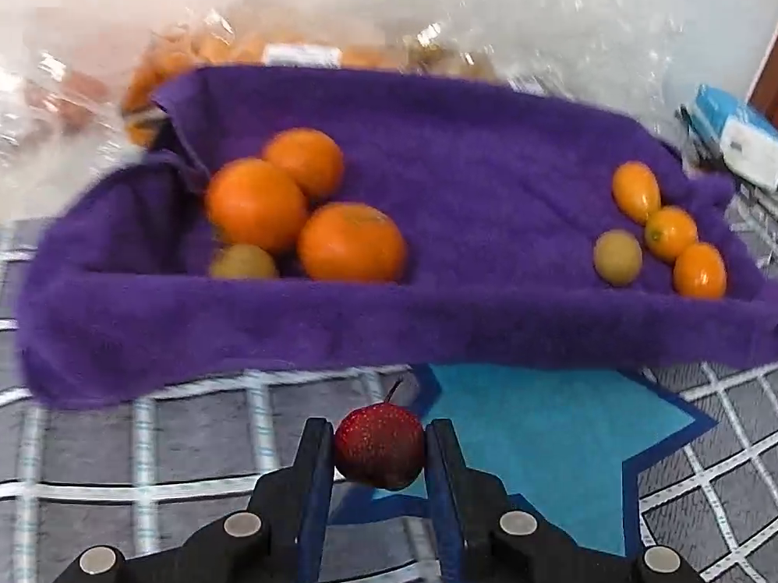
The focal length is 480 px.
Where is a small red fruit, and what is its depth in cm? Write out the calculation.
Position in the image: (380, 445)
Edge pixels: (363, 407), (397, 489)
Size in the image = √((397 − 363)² + (489 − 407)²) = 89 px
True size ≈ 2.3 cm
Depth = focal length × true size / size in the image = 480 × 2.3 / 89 = 12.4 cm
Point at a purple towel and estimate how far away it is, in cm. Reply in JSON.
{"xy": [464, 176], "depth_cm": 27.3}
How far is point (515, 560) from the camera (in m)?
0.070
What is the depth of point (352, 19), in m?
0.338
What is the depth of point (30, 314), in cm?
13.3
